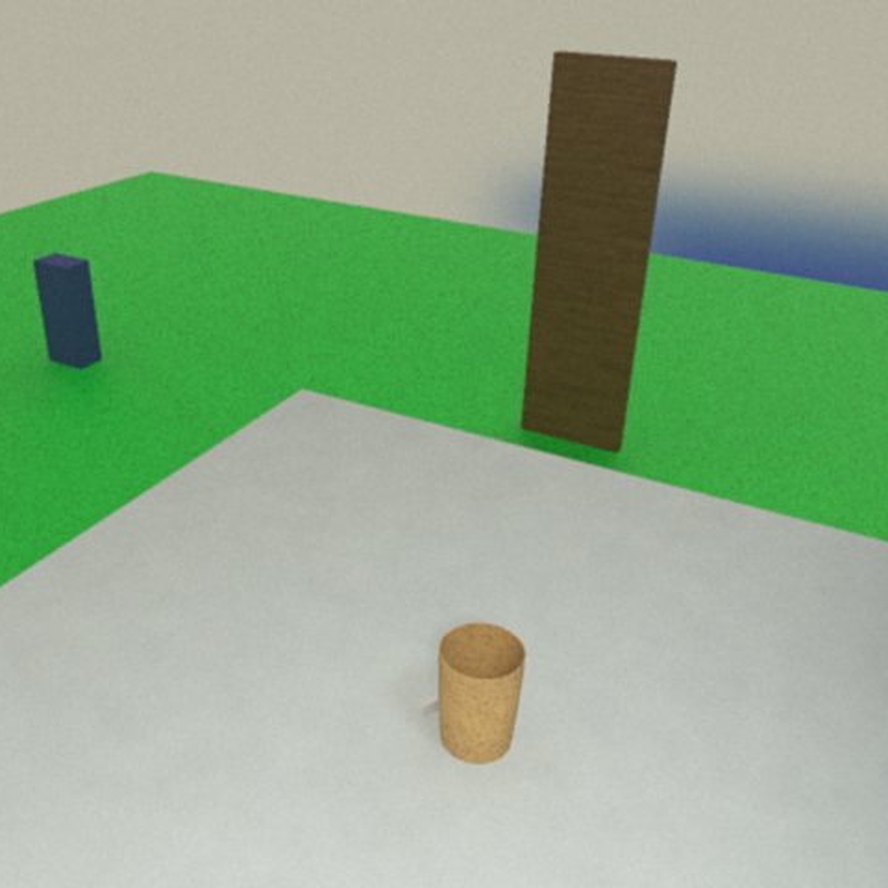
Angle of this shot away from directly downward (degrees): 62 degrees
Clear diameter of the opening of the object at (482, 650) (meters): 0.087 metres
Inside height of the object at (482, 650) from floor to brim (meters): 0.118 metres
